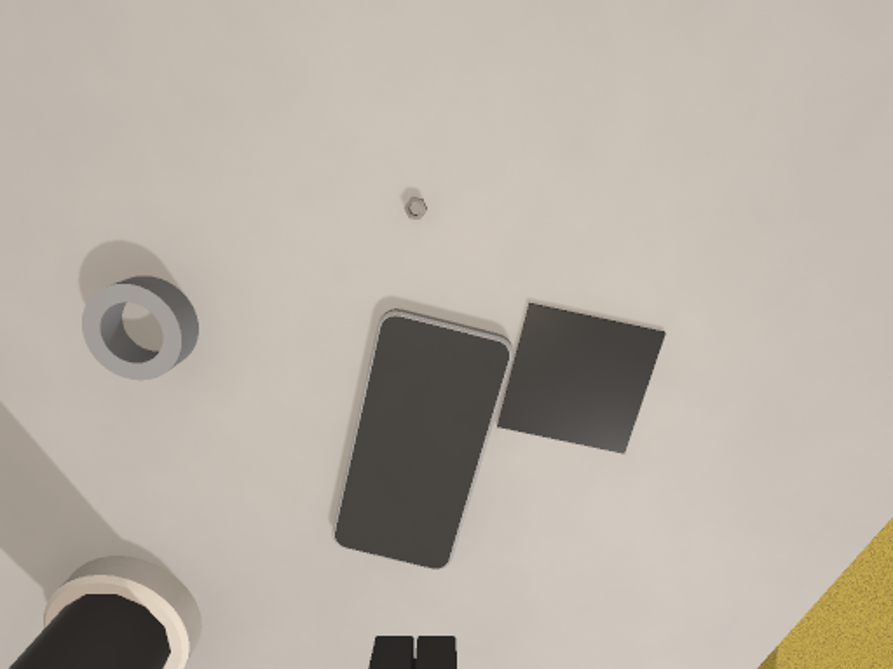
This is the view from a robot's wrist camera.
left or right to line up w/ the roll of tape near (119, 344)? Left
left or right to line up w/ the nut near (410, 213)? Left
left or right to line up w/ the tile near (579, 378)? Right
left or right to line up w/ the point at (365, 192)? Left
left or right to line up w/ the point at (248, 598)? Left
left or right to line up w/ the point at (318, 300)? Left
